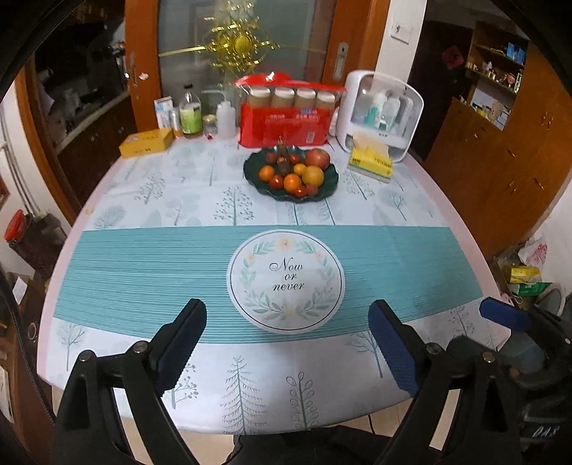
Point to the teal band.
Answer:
(143, 272)

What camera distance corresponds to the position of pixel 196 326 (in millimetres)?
98

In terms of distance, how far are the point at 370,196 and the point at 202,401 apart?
0.579 meters

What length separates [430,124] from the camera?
76.91 inches

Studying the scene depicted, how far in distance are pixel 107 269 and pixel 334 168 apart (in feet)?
1.952

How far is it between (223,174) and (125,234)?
0.950 feet

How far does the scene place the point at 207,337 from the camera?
11.53 inches

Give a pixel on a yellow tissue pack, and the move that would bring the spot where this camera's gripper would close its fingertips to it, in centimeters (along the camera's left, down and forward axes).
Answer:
(372, 163), offset (-25.4, -26.3, 44.0)

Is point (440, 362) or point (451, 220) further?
point (451, 220)

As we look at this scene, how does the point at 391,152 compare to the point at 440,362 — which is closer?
the point at 440,362

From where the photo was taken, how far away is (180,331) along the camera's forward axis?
8.2cm

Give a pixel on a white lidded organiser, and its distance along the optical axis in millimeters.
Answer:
(381,107), 600 millimeters

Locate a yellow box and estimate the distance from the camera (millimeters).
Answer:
[147,142], 560 millimeters

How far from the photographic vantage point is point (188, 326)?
8.9 centimetres

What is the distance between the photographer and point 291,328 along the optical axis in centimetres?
31.8

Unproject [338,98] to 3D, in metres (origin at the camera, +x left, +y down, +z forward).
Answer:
(-0.166, -0.444, 0.557)

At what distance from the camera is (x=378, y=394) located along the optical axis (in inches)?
10.04

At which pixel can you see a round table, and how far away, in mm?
(107, 186), 479 mm

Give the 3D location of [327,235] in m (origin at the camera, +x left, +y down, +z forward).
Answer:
(-0.088, -0.015, 0.442)

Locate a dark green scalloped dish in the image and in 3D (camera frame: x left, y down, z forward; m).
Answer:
(331, 188), at (-0.111, -0.129, 0.504)

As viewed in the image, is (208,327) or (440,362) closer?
(440,362)

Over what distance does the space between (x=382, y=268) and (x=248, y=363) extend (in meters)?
0.302

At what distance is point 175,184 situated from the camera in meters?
0.499
